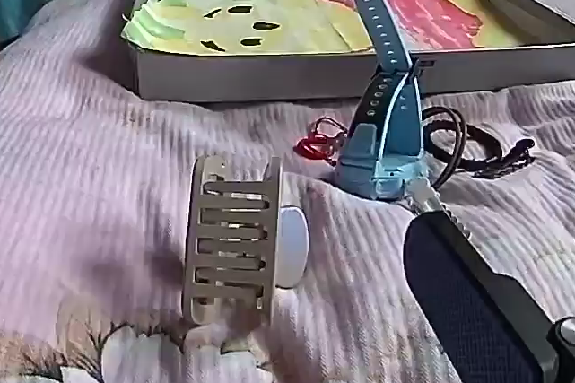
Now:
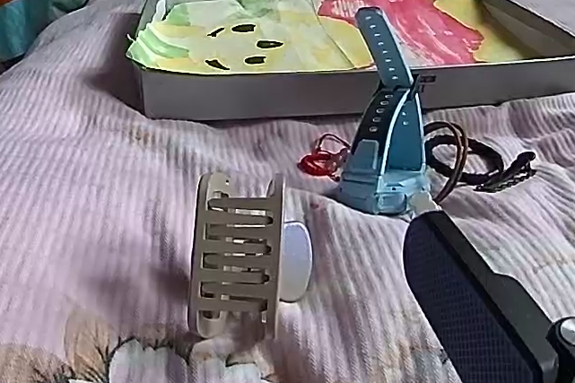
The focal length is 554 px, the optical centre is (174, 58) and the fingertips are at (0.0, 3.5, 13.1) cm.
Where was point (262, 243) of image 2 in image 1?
[258, 228]
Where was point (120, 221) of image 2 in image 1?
[114, 203]
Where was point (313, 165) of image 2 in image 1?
[310, 149]
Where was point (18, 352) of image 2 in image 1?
[9, 339]
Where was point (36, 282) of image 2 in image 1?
[28, 266]
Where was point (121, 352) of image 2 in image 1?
[114, 339]
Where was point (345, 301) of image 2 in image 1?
[343, 289]
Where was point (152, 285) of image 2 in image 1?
[145, 270]
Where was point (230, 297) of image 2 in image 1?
[224, 283]
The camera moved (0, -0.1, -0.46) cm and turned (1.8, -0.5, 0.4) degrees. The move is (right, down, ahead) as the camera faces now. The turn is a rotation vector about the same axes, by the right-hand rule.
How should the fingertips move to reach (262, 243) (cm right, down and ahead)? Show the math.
Same point in image 1: (258, 228)
Lens distortion: small
Without the rotation = (258, 228) rotated by (-1.8, 0.5, -0.4) degrees = (265, 247)
Disparity in y = 247 − 243 = 4 px, too small to triangulate
Estimated depth ≈ 17.4 cm
Right of the camera ≈ 2.9 cm
Down from the camera ≈ 6.1 cm
From the fingertips = (right, down, depth) − fingertips = (2.9, 6.1, 17.4) − (0.0, 3.5, 13.1) = (2.9, 2.6, 4.3) cm
Would closing now pinch that exact spot? no
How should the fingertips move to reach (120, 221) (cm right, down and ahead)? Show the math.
Same point in image 1: (114, 203)
Lens distortion: small
Without the rotation = (114, 203) rotated by (-1.8, 0.5, -0.4) degrees = (119, 222)
Disparity in x = 119 − 120 = -1 px, too small to triangulate
Estimated depth ≈ 24.0 cm
Right of the camera ≈ -2.4 cm
Down from the camera ≈ 7.3 cm
From the fingertips = (right, down, depth) − fingertips = (-2.4, 7.3, 24.0) − (0.0, 3.5, 13.1) = (-2.4, 3.8, 10.9) cm
Would closing now pinch that exact spot? no
